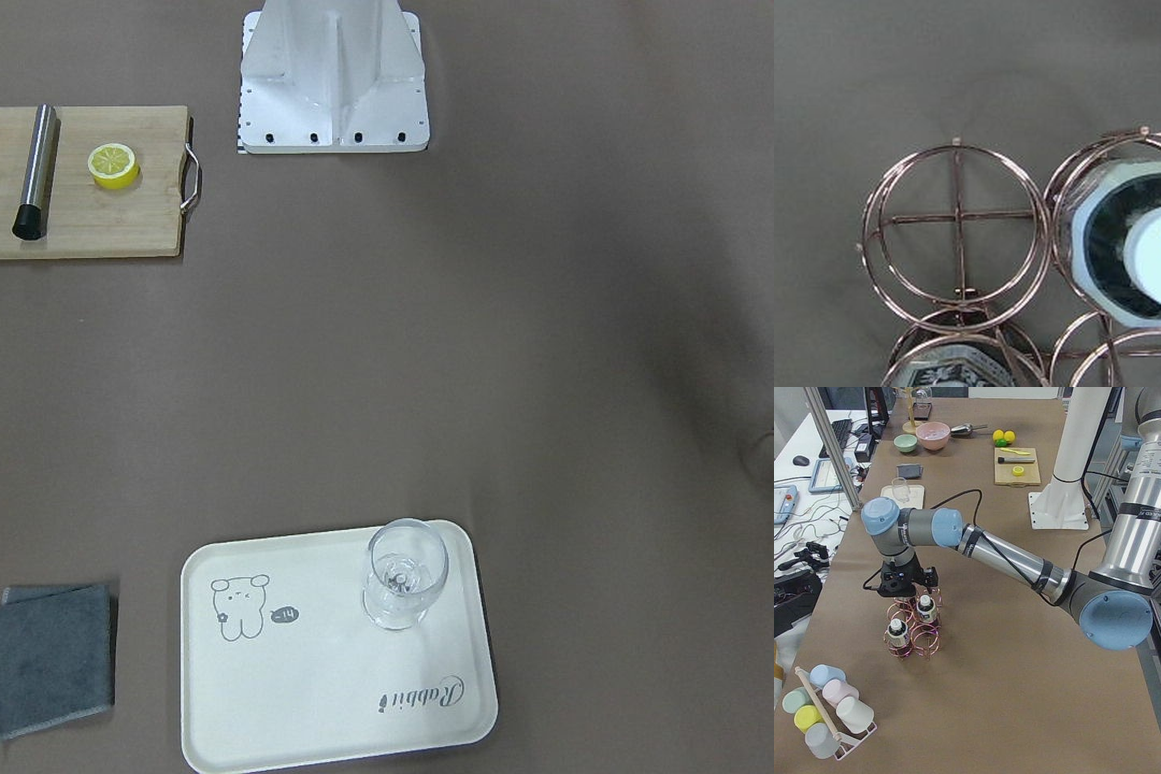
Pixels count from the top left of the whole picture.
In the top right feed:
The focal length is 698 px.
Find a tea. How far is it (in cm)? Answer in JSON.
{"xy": [1157, 239], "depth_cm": 26.1}
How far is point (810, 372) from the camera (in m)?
0.455
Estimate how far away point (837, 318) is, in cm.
45.2
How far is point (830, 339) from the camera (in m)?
0.453
